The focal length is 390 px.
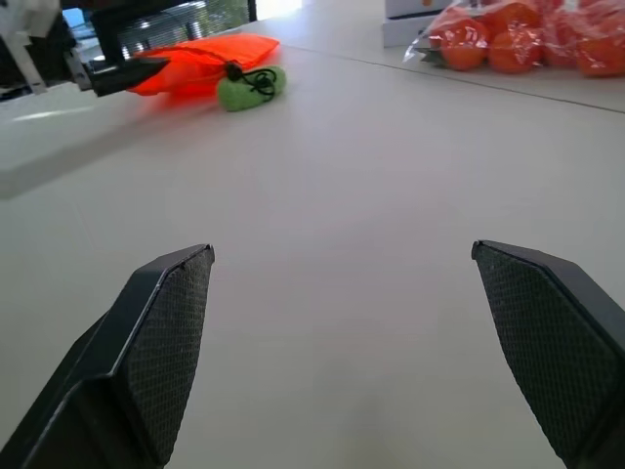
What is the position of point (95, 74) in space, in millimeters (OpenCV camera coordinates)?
(-201, -149, 359)

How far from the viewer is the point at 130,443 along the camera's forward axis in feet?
0.201

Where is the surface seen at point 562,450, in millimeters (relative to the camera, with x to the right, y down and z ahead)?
(44, 38, 66)

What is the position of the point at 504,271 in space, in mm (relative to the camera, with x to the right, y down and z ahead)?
(44, 9, 86)

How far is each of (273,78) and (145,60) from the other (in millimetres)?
137

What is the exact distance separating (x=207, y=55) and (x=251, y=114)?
103mm

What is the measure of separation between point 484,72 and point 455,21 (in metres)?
0.056

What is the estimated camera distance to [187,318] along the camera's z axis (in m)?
0.081

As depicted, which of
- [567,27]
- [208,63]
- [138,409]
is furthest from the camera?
[208,63]

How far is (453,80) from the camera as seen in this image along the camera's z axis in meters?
0.331

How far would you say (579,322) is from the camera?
0.204ft

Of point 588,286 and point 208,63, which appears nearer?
point 588,286

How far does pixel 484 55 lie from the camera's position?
1.100 feet

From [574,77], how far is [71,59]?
1.366 ft

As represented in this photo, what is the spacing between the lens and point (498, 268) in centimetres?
8.9

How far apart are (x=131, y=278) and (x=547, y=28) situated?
35.9 centimetres

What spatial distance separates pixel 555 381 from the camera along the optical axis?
0.223ft

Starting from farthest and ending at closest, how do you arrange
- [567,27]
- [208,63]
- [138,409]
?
[208,63], [567,27], [138,409]

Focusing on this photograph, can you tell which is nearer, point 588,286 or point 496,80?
point 588,286

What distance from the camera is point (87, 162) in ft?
1.122

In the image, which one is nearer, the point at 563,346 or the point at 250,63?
the point at 563,346

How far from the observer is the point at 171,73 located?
1.331ft
